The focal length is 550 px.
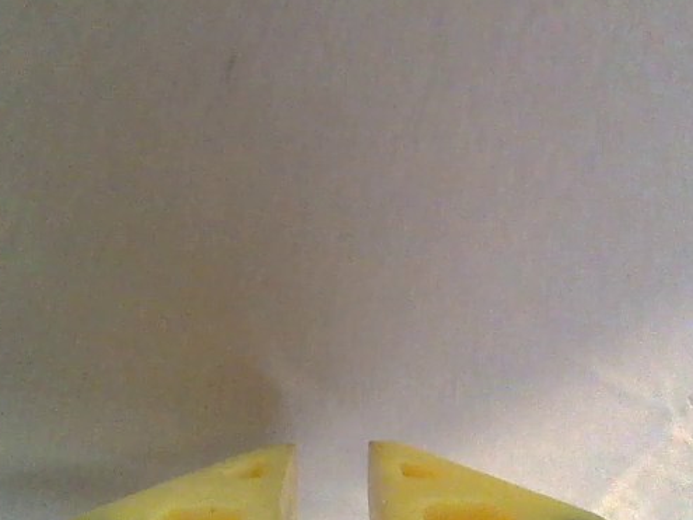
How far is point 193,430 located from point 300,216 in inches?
1.79

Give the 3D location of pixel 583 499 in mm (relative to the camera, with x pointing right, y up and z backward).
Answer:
(86, -87, -200)

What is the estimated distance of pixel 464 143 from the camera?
102mm

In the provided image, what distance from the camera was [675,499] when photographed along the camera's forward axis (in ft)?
0.81

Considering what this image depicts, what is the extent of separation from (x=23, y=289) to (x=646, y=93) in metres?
0.12

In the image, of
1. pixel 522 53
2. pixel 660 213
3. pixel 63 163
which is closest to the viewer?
pixel 63 163

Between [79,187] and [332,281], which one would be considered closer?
[79,187]

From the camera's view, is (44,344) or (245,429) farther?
(245,429)

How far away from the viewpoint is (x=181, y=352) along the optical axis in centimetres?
9.3

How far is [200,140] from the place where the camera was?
3.09 inches

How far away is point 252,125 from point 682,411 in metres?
0.20

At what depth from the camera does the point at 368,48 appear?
85 millimetres

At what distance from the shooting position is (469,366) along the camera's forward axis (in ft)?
0.44

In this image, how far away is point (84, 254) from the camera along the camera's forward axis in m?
0.08

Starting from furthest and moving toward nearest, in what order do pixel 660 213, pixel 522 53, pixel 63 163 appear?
pixel 660 213 → pixel 522 53 → pixel 63 163

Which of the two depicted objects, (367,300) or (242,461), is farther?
(367,300)

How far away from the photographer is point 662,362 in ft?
0.59

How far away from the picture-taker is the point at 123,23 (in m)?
0.07

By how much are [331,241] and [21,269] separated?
0.05 meters

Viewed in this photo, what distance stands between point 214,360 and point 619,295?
0.361 feet

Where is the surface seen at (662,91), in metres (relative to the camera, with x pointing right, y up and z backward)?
(0.068, 0.036, -0.121)

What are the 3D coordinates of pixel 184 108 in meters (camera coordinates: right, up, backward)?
(-0.023, 0.021, -0.076)

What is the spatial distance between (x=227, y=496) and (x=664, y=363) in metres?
0.16
